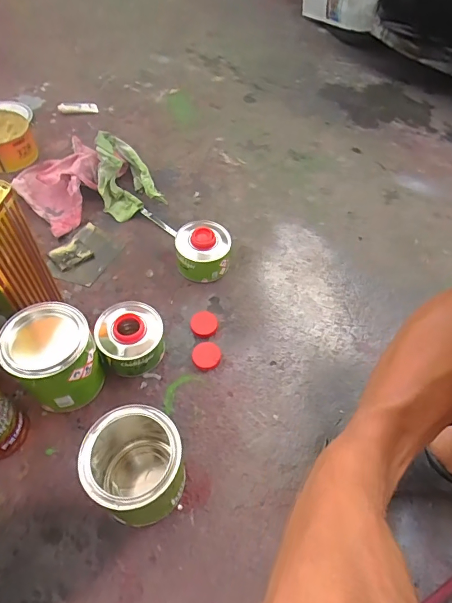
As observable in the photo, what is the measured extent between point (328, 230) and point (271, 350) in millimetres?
329

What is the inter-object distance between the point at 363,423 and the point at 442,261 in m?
0.68

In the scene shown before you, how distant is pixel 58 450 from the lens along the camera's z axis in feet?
1.86

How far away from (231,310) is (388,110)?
0.87 metres

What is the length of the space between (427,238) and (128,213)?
64.2cm

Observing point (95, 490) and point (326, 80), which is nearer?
point (95, 490)

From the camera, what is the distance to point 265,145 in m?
1.01

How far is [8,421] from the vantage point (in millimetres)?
514

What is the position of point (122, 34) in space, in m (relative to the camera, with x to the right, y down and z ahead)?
(-0.360, -0.928, 1.371)

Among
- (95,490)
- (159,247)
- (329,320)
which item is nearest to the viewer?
(95,490)

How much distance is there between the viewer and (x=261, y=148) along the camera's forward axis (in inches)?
39.66

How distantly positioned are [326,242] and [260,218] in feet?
0.49

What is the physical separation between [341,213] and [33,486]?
0.76m

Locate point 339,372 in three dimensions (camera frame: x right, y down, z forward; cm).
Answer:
(19.0, 11.8, 65.6)

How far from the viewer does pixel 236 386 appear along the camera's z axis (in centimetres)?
63.2

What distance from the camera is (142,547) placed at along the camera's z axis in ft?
1.66

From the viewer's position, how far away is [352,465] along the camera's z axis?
0.788 ft

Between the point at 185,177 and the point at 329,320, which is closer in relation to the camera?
the point at 329,320

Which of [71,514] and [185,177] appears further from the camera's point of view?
[185,177]

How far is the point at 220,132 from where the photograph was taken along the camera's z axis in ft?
3.35

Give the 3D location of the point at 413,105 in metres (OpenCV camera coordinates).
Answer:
(0.589, -0.615, 1.212)

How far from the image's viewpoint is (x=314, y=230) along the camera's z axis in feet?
2.76

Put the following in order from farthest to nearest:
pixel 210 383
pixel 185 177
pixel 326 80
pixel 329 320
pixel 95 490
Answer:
pixel 326 80 → pixel 185 177 → pixel 329 320 → pixel 210 383 → pixel 95 490
